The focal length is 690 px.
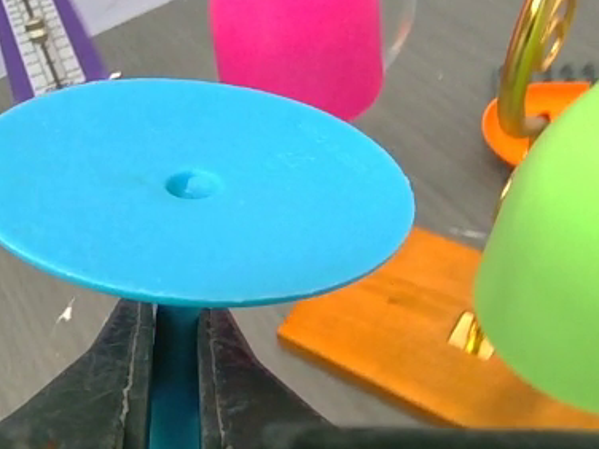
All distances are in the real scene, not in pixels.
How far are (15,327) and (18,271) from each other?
2.06 inches

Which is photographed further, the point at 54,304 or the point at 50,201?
the point at 54,304

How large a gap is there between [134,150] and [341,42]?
0.668ft

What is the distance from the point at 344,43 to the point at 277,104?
0.18 meters

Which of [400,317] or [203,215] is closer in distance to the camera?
[203,215]

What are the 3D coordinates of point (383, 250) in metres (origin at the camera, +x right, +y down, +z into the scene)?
(0.012, 0.004, 0.103)

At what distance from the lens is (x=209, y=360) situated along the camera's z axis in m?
0.10

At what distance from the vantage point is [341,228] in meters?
0.11

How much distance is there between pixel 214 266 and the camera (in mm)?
96

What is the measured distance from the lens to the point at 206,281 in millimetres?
93

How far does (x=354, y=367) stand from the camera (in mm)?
428

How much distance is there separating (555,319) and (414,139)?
0.38 metres

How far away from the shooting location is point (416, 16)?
69.3 centimetres

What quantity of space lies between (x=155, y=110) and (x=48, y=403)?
0.07 meters

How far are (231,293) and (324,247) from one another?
0.02 meters

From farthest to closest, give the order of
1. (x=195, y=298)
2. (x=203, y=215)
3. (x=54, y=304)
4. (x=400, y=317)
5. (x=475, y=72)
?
1. (x=475, y=72)
2. (x=54, y=304)
3. (x=400, y=317)
4. (x=203, y=215)
5. (x=195, y=298)

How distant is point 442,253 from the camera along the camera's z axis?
0.48 meters

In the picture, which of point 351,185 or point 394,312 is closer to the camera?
point 351,185

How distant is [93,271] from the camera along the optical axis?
0.09 metres

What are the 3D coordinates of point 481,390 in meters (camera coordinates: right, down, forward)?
(0.103, 0.096, 0.413)

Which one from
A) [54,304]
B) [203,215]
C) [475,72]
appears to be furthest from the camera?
[475,72]

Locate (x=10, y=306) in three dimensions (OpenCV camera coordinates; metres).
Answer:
(-0.218, 0.062, 0.492)

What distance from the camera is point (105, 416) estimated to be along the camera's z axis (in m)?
0.08
